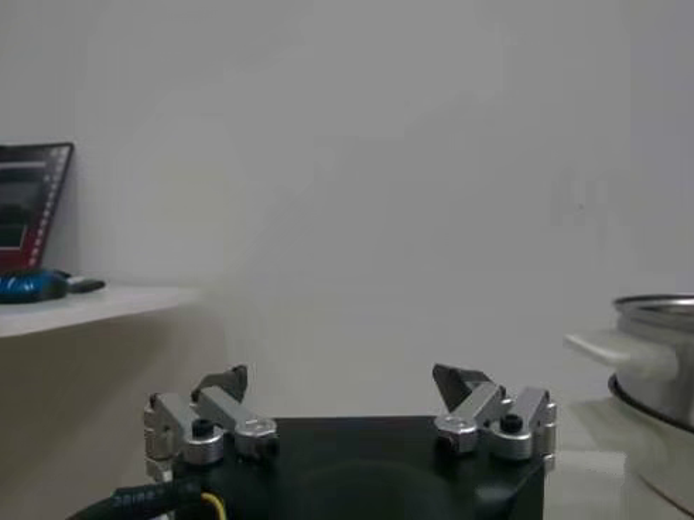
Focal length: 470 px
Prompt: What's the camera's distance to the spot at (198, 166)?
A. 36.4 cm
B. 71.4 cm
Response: B. 71.4 cm

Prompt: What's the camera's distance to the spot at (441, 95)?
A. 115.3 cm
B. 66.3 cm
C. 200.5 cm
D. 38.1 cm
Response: B. 66.3 cm

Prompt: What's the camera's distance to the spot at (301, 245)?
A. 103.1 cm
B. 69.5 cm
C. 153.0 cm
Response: B. 69.5 cm

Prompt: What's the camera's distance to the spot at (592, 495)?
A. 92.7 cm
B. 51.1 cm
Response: B. 51.1 cm

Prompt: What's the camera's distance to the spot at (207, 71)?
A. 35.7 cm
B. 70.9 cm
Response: B. 70.9 cm

